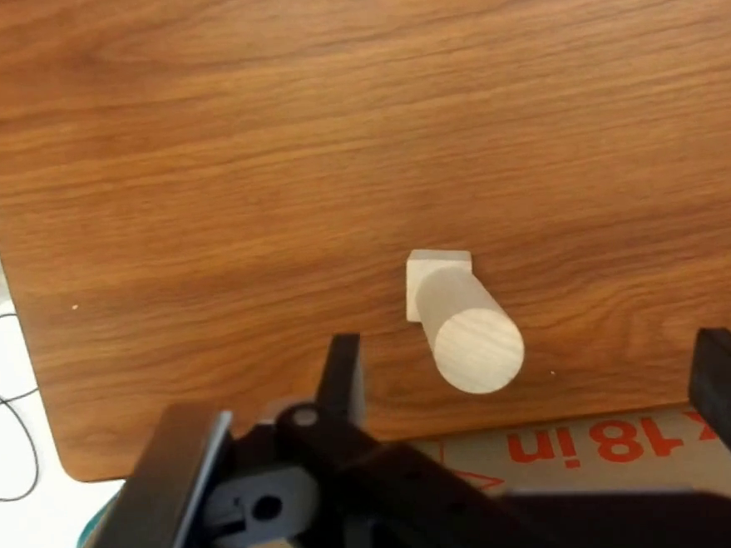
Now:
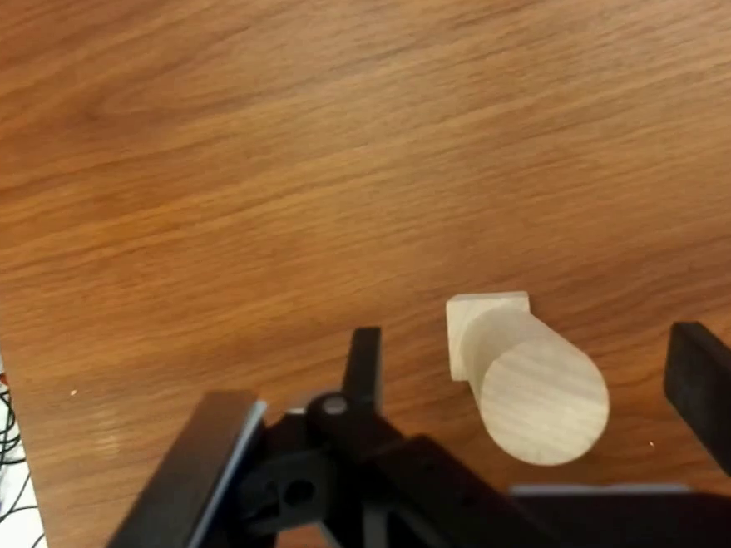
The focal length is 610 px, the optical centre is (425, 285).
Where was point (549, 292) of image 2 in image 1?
[487, 252]
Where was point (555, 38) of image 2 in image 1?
[511, 43]
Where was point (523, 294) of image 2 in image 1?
[467, 254]
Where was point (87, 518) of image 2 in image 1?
[88, 411]
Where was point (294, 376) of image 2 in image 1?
[274, 305]
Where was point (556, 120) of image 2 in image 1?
[506, 114]
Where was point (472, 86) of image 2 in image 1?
[439, 76]
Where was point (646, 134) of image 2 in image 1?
[576, 133]
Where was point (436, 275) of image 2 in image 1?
[398, 232]
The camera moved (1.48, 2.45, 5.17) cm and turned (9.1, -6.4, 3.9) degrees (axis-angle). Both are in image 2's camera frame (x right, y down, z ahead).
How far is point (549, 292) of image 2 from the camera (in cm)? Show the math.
Same point in image 1: (487, 252)
Lens distortion: small
Without the rotation = (487, 252) rotated by (-9.1, 6.4, -3.9) degrees = (558, 343)
Parallax in y = 343 - 292 = 51 px
Pixels from centre = 343 - 285 = 58 px
Depth = (focal length * move down - pixels from centre * move ahead) / parallax = (610 * 2.45 - 58 * 5.17) / 51 = (1494.5 - 299.86) / 51 = 1194.64 / 51 = 23.4 cm
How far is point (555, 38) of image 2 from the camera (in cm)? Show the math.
Same point in image 1: (511, 43)
Lens distortion: small
Without the rotation = (511, 43) rotated by (-9.1, 6.4, -3.9) degrees = (563, 138)
Parallax in y = 138 - 38 = 100 px
Pixels from centre = 138 - 285 = -147 px
Depth = (focal length * move down - pixels from centre * move ahead) / parallax = (610 * 2.45 - (-147) * 5.17) / 100 = (1494.5 - (-759.99)) / 100 = 2254.49 / 100 = 22.5 cm
